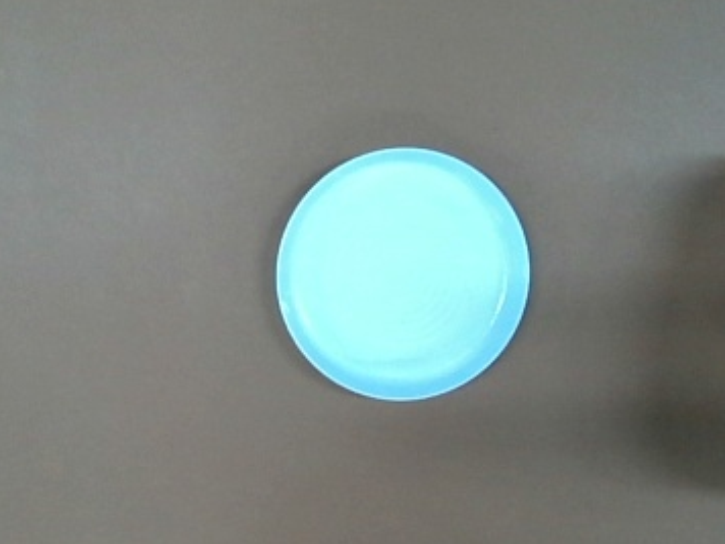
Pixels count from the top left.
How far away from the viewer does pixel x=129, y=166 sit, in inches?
23.2 in
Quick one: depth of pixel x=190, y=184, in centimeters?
59.3 cm
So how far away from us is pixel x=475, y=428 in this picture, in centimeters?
61.6 cm
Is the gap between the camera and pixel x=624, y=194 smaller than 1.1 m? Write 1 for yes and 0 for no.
1
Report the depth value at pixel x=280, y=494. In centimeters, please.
61.0 cm
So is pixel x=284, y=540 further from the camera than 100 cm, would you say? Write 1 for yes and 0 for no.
0
